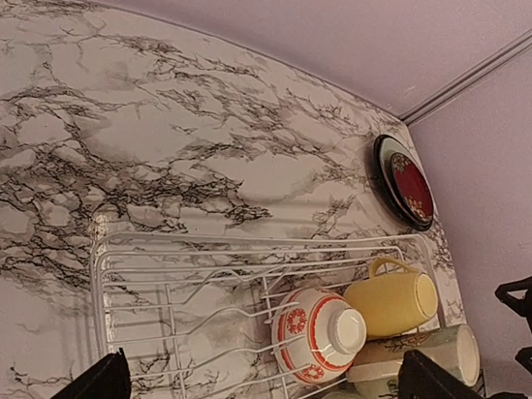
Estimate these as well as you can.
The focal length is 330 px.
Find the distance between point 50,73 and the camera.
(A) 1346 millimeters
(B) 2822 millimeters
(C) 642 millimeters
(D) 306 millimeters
D
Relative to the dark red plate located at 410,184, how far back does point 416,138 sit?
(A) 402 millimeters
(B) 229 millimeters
B
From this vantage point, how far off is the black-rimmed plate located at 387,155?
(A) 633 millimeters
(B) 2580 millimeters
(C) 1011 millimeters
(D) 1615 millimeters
A
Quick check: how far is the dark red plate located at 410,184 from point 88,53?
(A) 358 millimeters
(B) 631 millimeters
B
